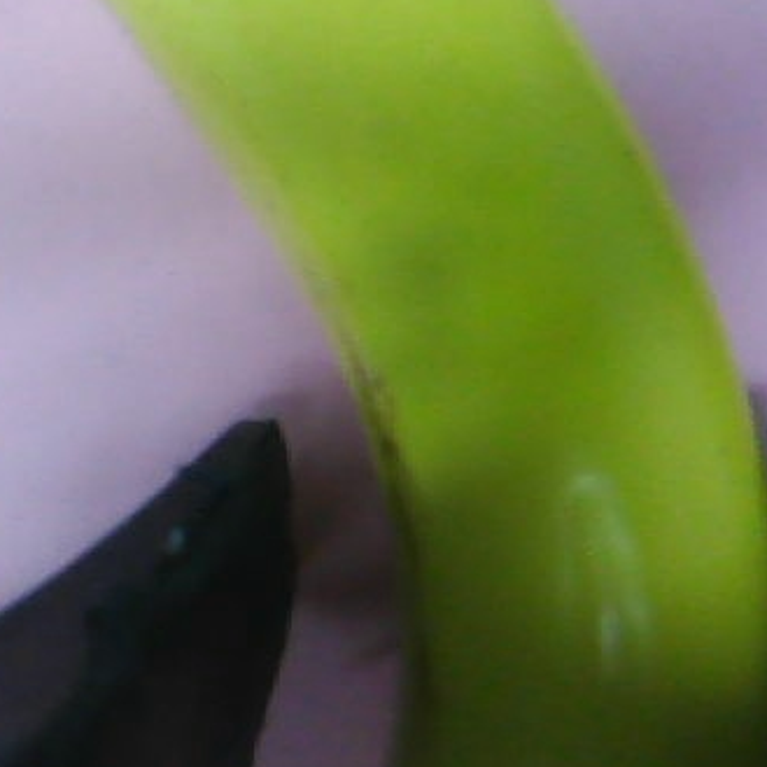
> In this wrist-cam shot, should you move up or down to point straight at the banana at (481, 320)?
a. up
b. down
a
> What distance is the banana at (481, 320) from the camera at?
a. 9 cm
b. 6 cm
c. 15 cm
a
